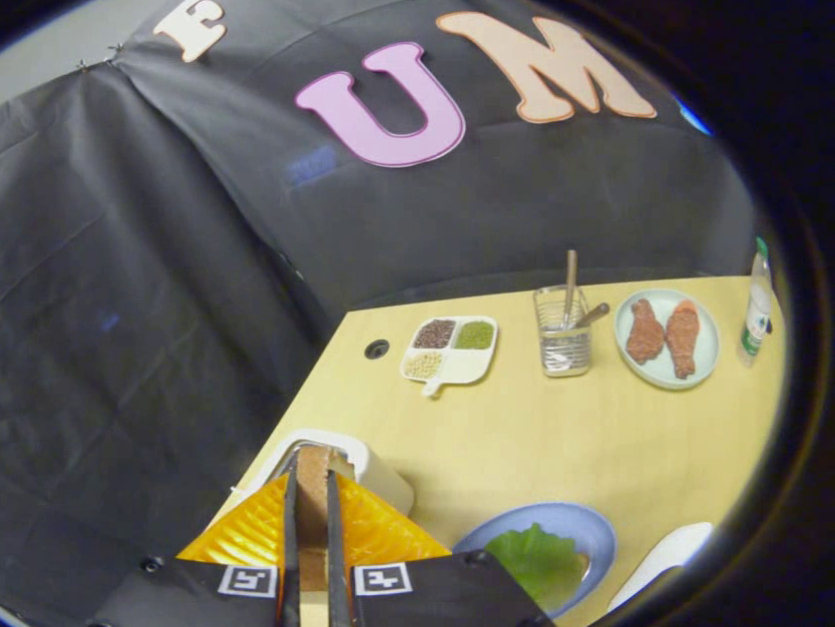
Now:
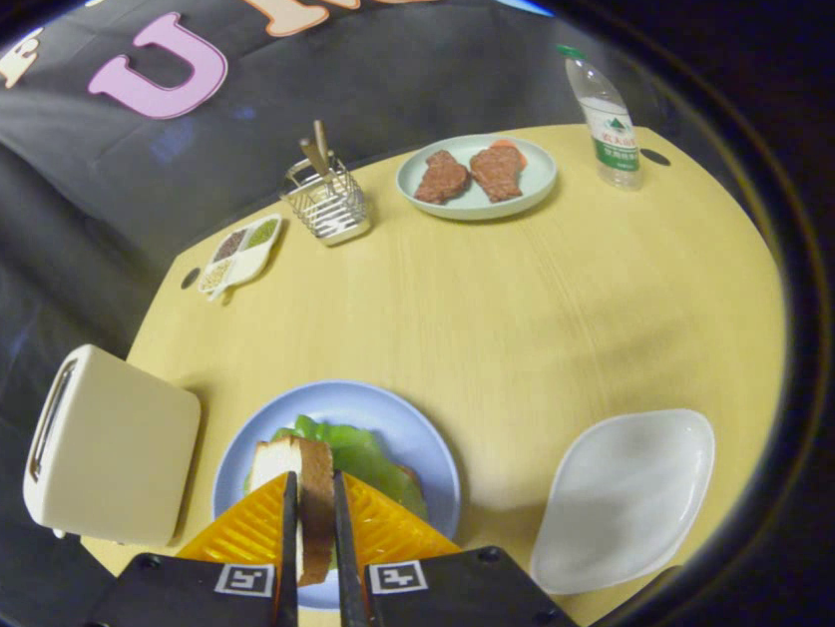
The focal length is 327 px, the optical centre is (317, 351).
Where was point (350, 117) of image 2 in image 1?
[565, 228]
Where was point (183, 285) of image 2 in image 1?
[366, 353]
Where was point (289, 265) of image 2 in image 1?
[506, 381]
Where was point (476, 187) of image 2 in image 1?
[666, 351]
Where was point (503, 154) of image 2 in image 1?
[688, 320]
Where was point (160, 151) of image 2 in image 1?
[364, 199]
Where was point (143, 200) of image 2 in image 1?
[333, 246]
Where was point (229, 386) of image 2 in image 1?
[443, 483]
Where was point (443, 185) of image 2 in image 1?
[647, 344]
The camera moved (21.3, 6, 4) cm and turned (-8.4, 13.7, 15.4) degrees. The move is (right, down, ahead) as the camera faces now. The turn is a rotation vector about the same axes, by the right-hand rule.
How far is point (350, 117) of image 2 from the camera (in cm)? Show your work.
Same point in image 1: (565, 228)
Lens distortion: too large to triangulate
Estimated depth ≈ 48.2 cm
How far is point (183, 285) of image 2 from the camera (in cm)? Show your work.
Same point in image 1: (366, 353)
Lens distortion: too large to triangulate
Estimated depth ≈ 63.6 cm
